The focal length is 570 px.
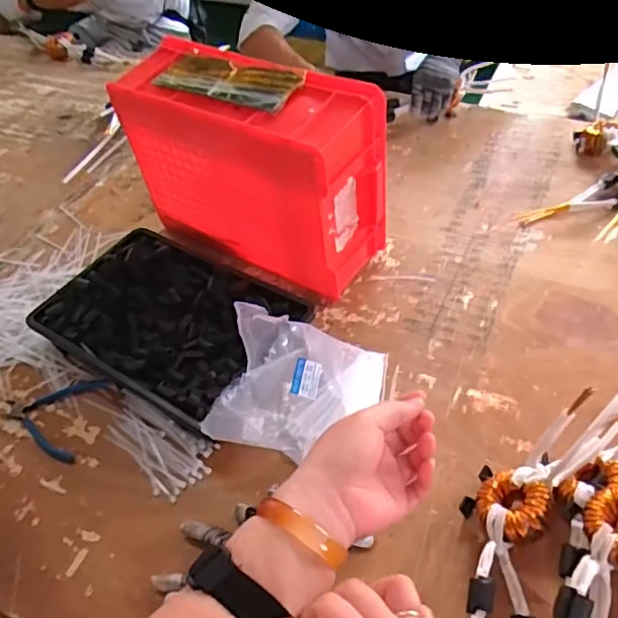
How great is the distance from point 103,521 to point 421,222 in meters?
0.689

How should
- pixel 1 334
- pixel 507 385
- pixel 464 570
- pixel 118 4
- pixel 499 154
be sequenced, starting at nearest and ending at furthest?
pixel 464 570 → pixel 507 385 → pixel 1 334 → pixel 499 154 → pixel 118 4

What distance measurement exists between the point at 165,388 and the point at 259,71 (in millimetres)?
463

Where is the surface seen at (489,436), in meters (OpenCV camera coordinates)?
(0.233, 0.163, 0.730)

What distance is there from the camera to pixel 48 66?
61.66 inches

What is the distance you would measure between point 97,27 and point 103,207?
1.050m

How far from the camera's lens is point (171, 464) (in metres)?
0.732

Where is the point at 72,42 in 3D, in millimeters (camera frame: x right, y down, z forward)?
(-649, -732, 1557)

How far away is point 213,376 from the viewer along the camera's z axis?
0.770m

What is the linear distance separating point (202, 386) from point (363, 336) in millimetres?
249

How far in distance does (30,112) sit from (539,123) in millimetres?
1190

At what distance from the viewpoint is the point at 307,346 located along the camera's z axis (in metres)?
0.774

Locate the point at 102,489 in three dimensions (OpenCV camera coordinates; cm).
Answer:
(-26.4, 23.1, 72.6)

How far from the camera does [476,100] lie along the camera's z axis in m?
1.374

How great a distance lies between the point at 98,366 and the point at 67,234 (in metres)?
0.351

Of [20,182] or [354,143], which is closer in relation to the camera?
[354,143]

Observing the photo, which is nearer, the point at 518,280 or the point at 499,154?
the point at 518,280

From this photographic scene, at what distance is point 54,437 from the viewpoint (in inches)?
30.67

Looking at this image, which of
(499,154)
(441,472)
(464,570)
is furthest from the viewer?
(499,154)

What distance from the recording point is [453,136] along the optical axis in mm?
1192

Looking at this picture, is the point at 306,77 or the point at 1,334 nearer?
the point at 306,77

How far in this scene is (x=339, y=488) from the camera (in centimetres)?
35.3

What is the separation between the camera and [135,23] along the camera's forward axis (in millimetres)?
1679
